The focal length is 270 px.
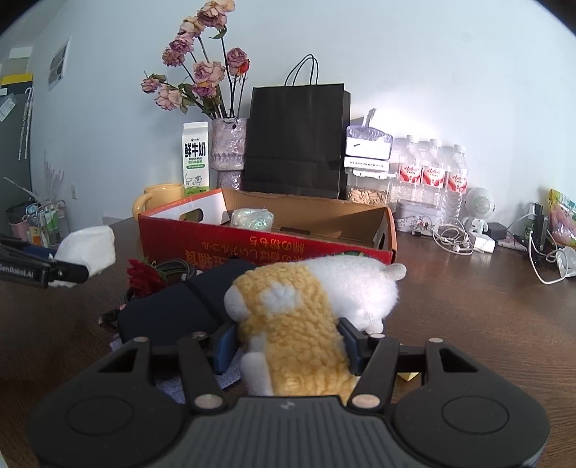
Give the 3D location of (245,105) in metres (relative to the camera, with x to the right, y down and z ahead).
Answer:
(-0.135, -0.477, 0.723)

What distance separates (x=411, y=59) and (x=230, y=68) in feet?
1.562

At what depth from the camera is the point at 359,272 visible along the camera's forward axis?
0.152 meters

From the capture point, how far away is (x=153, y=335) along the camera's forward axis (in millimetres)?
169

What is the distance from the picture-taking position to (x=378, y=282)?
0.151 m

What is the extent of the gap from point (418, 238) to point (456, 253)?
96 millimetres

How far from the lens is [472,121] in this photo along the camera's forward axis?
51.3 centimetres

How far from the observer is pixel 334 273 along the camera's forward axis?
0.150m

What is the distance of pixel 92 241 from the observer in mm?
230

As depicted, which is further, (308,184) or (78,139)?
(78,139)

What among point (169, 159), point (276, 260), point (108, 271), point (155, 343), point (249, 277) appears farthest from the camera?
point (169, 159)

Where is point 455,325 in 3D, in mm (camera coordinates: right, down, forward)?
(184, 73, 248)

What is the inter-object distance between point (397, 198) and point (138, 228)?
60.2cm

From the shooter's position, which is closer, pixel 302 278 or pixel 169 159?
pixel 302 278

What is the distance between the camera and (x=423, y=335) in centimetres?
23.7

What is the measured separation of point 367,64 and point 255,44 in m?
0.357

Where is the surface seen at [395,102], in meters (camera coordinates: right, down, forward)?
(0.281, -0.415, 0.577)

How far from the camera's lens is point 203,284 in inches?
8.57

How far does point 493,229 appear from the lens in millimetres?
543

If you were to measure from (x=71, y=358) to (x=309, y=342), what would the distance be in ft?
0.722

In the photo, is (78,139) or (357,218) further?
(78,139)

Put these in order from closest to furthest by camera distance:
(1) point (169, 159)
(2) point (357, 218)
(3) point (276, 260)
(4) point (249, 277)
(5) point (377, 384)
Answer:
(5) point (377, 384) < (4) point (249, 277) < (3) point (276, 260) < (2) point (357, 218) < (1) point (169, 159)

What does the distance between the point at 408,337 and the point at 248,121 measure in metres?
0.637
